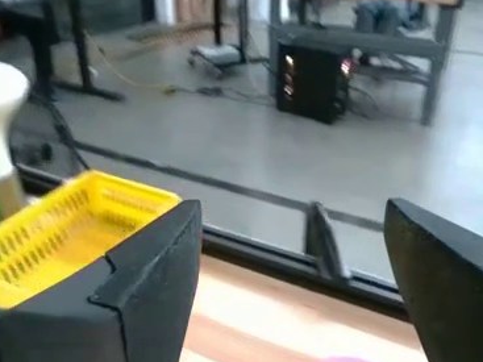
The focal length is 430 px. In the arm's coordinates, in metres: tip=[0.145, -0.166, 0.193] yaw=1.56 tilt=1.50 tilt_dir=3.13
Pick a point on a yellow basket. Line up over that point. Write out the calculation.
Yellow basket: pixel (62, 233)
Where the gripper would land: below the image
Error right in the image ~ -0.205 m
Error up in the image ~ 0.240 m
Image right, in the arm's axes = (cos(yaw), sin(yaw)) = (cos(1.56), sin(1.56)) = (0.011, 1.000)
Image up, in the arm's axes = (-sin(yaw), cos(yaw)) = (-1.000, 0.011)
Move = error right * image right + error up * image up = -0.205 * (0.011, 1.000) + 0.240 * (-1.000, 0.011) = (-0.242, -0.202) m
Target = tip + move = (0.145, -0.166) + (-0.242, -0.202) = (-0.097, -0.368) m
Distance to move = sqrt((-0.242)**2 + (-0.202)**2) = 0.315 m
Already lined up (within 0.02 m)? 0.315 >= 0.02, so no
